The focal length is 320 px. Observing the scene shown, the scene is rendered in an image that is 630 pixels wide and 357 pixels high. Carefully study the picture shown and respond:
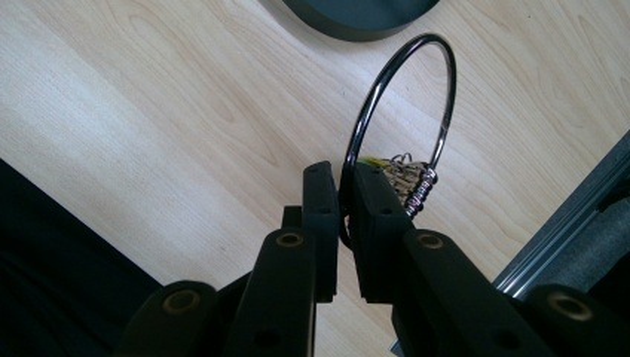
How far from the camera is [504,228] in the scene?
0.308 m

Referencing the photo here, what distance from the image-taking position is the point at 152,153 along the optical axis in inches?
9.78

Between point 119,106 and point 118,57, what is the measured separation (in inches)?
1.41

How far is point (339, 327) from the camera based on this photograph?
0.291 metres

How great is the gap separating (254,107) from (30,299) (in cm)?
24.7

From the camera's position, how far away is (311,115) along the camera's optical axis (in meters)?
0.265

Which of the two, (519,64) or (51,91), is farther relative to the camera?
(519,64)

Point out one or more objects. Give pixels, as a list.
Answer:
- thin metal ring [425, 36]
- wire coil [412, 179]

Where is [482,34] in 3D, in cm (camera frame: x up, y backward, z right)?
(12.6, -28.2, 14.8)

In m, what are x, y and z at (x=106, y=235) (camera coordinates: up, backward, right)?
(-0.045, -0.249, -0.161)

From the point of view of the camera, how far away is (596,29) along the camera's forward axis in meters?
0.301

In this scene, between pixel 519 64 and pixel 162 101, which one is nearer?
pixel 162 101

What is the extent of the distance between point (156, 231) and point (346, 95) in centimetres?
18.8

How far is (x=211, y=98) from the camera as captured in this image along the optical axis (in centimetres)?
25.1

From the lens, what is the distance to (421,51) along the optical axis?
0.275 metres

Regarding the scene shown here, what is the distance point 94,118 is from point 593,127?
0.442 metres

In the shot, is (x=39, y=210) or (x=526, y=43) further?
(x=526, y=43)

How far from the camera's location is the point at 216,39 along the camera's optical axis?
24.7cm
